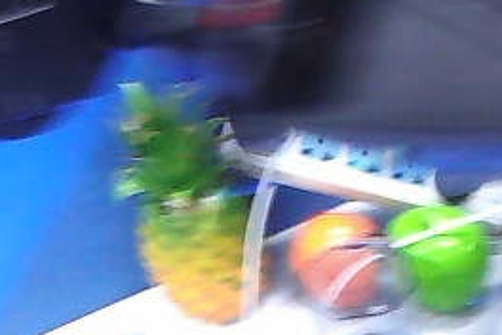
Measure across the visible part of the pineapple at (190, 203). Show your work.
Physical size ≈ 8.5 cm
Edges: (140, 202), (247, 206)
Apparent size = √((247 − 140)² + (206 − 202)²) = 107 px
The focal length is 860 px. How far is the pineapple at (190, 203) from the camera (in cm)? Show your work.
Depth = focal length × physical size ÷ apparent size = 860 × 8.5 ÷ 107 = 68.3 cm
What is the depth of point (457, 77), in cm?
16.0
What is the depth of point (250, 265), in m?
0.704
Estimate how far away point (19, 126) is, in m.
0.305
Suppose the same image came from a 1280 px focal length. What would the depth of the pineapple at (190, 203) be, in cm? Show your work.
Depth = focal length × physical size ÷ apparent size = 1280 × 8.5 ÷ 107 = 101.7 cm
